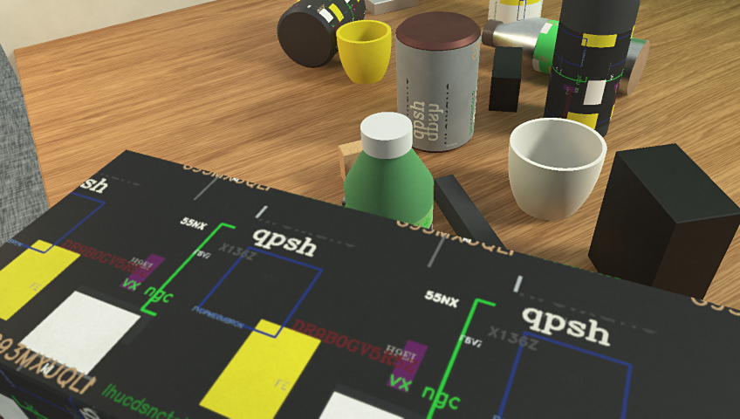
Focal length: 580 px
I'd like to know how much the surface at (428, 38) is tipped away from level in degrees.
1
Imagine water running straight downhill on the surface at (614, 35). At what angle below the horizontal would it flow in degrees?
89
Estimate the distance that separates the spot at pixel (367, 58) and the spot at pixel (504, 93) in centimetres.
15.2
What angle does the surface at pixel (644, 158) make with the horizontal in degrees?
0
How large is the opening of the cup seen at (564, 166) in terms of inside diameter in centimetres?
6.6
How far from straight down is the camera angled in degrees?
49
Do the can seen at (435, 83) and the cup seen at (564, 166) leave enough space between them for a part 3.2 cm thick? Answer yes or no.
yes
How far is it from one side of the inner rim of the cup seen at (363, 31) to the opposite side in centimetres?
5.3
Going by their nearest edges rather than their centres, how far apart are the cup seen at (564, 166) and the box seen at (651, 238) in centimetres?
3.2
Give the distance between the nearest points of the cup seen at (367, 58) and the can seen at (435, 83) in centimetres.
7.7
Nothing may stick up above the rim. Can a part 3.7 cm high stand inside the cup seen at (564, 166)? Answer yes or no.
yes
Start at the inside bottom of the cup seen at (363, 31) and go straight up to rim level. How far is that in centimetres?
5.2
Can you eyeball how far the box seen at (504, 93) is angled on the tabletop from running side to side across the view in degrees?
78
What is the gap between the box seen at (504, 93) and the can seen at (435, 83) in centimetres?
3.2
